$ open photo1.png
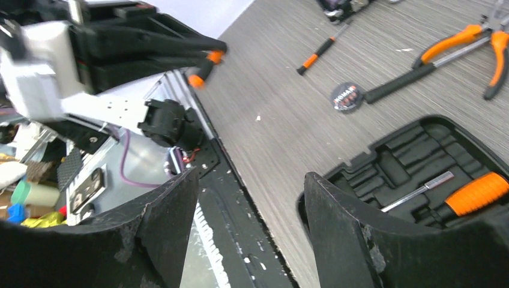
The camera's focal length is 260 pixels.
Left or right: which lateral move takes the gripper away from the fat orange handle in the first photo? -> left
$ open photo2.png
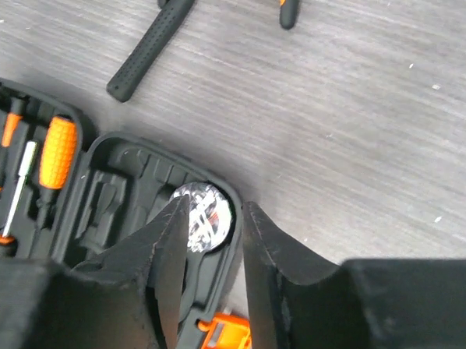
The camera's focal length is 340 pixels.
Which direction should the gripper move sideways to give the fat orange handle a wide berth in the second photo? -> right
